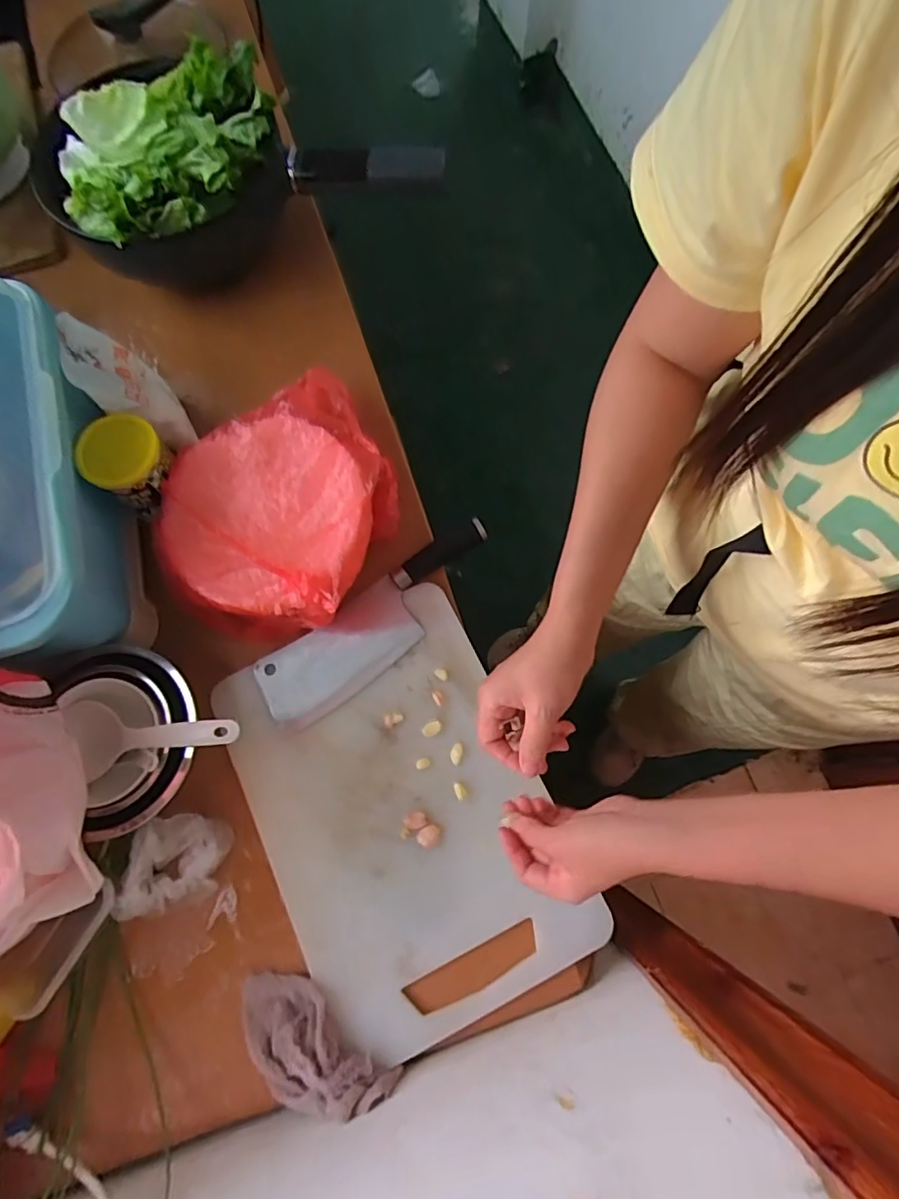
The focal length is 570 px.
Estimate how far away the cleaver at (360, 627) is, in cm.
60.2
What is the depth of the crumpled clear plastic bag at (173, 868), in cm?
51.8
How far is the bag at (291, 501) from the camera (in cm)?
58.6
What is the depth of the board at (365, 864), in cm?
54.1
